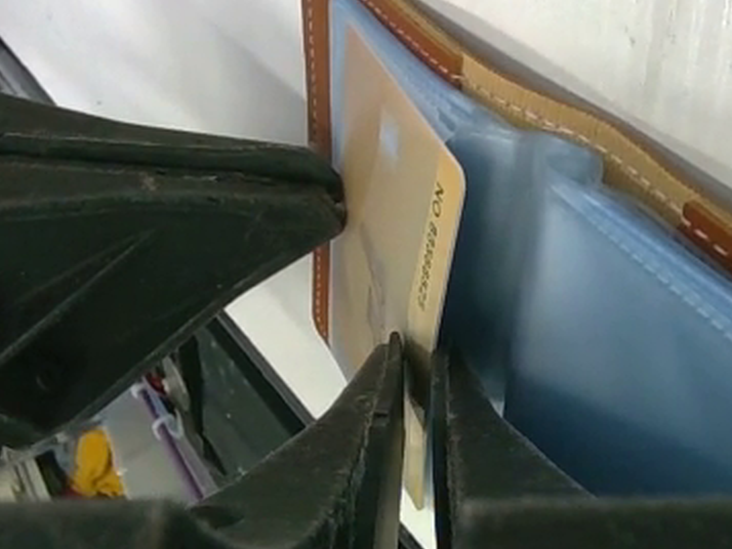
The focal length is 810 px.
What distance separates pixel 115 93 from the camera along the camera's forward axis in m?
0.343

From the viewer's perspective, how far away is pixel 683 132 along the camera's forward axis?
0.316 feet

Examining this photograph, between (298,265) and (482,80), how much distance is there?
119 mm

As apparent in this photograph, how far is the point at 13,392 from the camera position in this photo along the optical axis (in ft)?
0.570

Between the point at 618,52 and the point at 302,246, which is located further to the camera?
the point at 302,246

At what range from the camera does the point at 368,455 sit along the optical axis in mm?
95

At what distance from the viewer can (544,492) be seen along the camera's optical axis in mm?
81

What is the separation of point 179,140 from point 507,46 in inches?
2.87

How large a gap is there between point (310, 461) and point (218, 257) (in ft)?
0.274

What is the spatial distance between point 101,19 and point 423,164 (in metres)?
0.238

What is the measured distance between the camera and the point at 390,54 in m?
0.135

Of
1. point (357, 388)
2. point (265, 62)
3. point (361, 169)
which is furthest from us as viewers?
point (265, 62)

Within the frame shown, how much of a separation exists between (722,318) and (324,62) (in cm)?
10.6

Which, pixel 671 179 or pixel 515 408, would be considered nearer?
pixel 671 179

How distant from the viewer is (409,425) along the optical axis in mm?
153

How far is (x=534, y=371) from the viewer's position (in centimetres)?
12.0

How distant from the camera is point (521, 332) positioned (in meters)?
0.120

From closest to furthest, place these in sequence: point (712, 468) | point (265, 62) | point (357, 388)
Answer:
point (712, 468) → point (357, 388) → point (265, 62)

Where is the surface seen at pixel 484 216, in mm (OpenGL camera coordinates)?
(18, 9, -119)

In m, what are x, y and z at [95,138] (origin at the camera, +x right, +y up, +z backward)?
(-0.051, 0.026, -0.159)

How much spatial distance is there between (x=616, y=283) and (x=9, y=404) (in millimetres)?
130

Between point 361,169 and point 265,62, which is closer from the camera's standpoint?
point 361,169

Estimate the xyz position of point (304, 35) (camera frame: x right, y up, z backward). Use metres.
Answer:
(-0.013, 0.050, -0.170)
